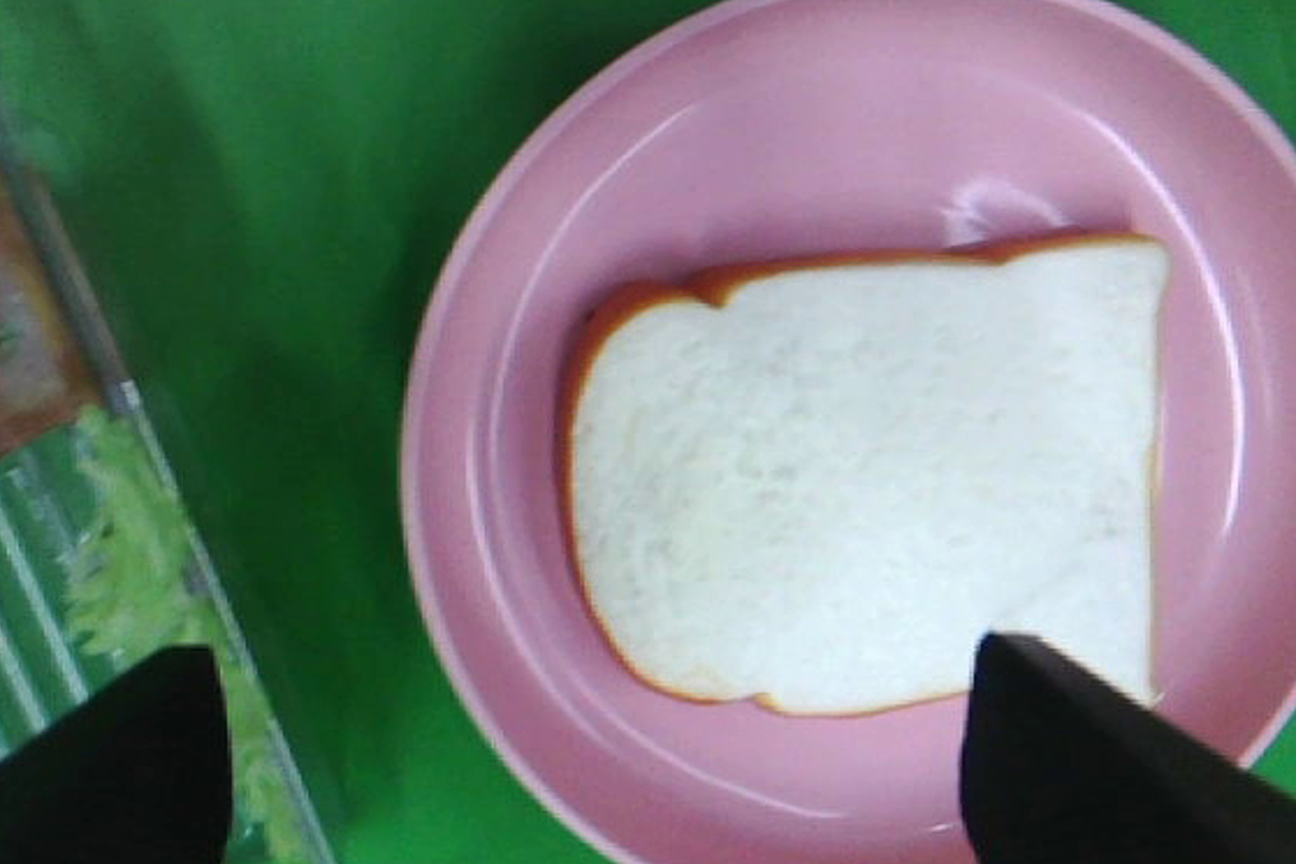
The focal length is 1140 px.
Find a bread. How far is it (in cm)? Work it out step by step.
Location: (838, 469)
Edge pixels: (565, 490), (1153, 466)
Span in the image = √((1153 − 565)² + (490 − 466)²) = 588 px
Physical span ≈ 13.0 cm
Distance = focal length × physical span / span in the image = 1140 × 13.0 / 588 = 25.2 cm
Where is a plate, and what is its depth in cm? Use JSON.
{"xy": [900, 105], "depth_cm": 24.6}
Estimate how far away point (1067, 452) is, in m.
0.25
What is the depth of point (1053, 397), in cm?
24.4
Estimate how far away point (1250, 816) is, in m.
0.08
